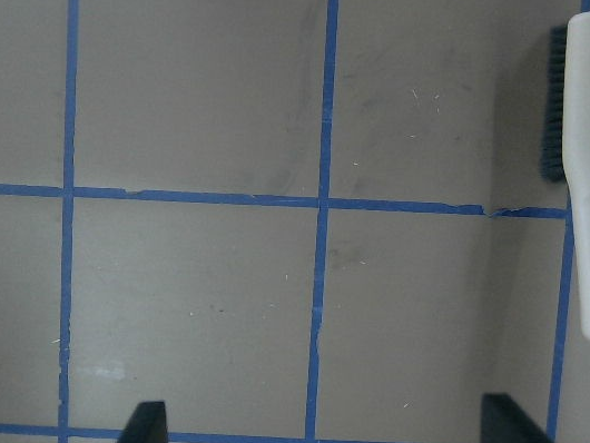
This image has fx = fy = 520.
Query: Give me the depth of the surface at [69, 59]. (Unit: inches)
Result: 18.7 inches
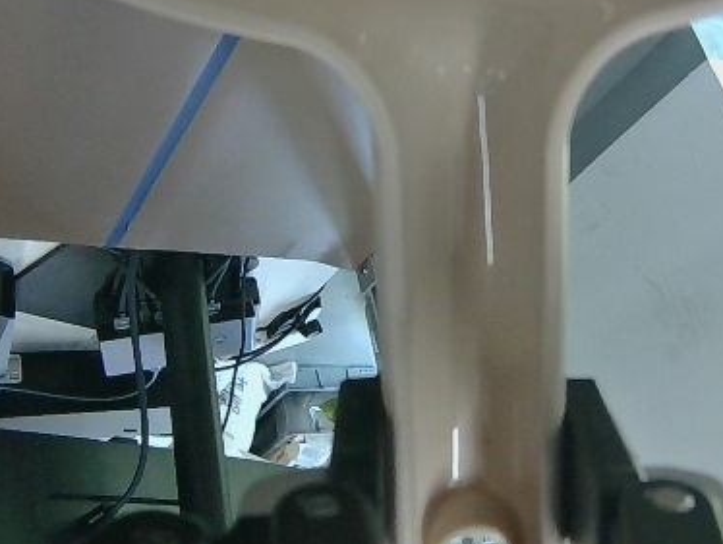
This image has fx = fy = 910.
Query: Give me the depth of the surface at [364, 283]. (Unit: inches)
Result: 29.7 inches
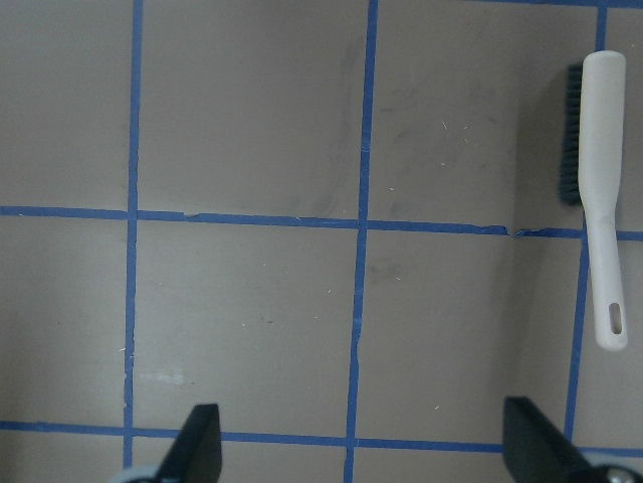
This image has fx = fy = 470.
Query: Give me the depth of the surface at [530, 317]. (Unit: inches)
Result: 19.5 inches
